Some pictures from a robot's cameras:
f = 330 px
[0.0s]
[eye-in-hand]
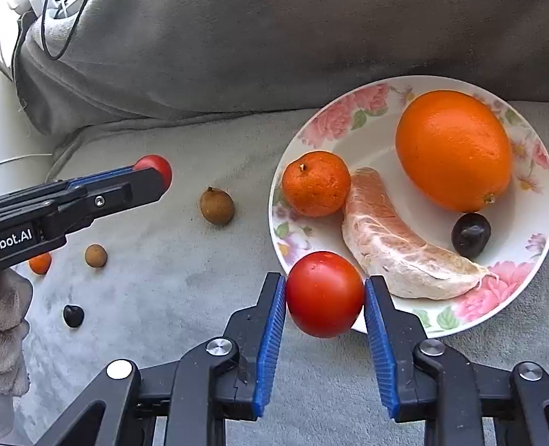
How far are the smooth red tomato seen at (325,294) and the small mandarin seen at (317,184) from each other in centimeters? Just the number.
8.8

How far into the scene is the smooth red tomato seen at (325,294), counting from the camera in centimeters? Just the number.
10.7

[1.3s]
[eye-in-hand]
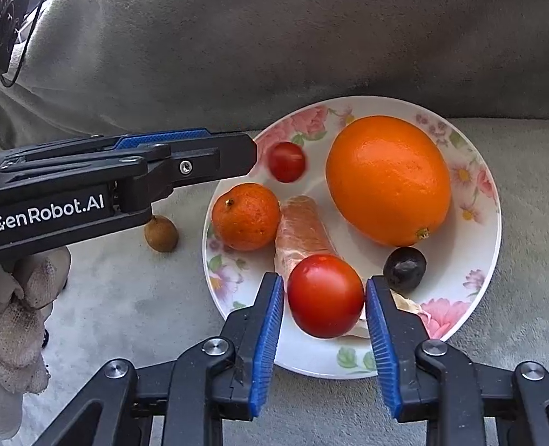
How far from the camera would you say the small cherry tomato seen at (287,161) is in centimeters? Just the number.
19.7

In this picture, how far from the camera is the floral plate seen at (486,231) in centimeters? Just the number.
14.8

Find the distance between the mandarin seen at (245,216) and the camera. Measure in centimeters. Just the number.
18.3

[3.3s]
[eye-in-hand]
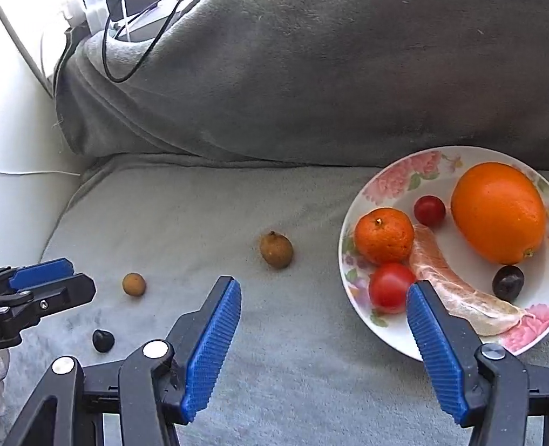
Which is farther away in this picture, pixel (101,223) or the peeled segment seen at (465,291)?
pixel (101,223)

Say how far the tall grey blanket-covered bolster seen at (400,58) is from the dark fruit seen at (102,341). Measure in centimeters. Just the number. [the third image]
36.6

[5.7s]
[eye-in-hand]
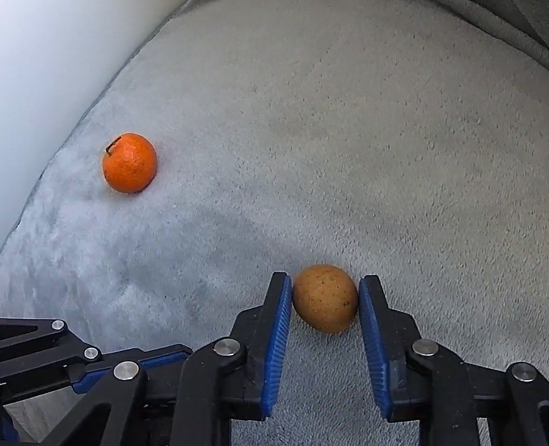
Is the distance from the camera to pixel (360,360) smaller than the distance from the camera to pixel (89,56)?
yes

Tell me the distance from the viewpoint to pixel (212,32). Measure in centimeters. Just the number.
22.2

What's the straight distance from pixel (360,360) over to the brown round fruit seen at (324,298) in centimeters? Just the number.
3.3

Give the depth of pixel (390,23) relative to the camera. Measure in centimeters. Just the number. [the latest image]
16.3

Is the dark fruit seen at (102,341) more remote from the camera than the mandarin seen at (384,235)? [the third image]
yes

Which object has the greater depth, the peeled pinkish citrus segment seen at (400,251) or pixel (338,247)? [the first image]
pixel (338,247)

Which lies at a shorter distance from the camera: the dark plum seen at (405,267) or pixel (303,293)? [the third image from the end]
pixel (303,293)

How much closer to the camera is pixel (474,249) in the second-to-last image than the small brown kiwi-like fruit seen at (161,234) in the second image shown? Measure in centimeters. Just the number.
4.9

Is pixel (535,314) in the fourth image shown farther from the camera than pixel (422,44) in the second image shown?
no

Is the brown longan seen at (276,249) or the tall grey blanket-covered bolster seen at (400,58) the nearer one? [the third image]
tall grey blanket-covered bolster

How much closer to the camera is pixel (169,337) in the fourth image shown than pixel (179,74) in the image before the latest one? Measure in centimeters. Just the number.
11.2

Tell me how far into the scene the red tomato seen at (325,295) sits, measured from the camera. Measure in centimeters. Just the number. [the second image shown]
10.9

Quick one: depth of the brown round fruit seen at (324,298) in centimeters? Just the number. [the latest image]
11.6

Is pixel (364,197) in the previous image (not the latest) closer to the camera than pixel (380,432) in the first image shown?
no

